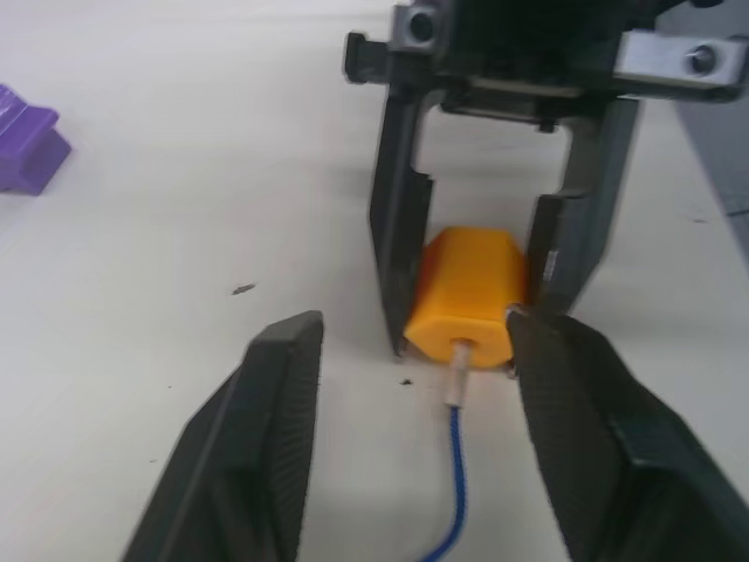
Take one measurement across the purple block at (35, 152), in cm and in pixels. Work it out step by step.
Real span ~ 3.5 cm
Endpoints: (35, 107), (35, 193)
Span in the image = 193 - 107 = 86 px
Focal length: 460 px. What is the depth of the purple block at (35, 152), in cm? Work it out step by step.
Depth = focal length * real span / span in the image = 460 * 3.5 / 86 = 18.7 cm
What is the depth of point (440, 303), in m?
0.12
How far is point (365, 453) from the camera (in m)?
0.12
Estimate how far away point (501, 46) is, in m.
0.09
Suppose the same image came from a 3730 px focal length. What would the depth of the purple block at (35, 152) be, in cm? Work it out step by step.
Depth = focal length * real span / span in the image = 3730 * 3.5 / 86 = 151.8 cm
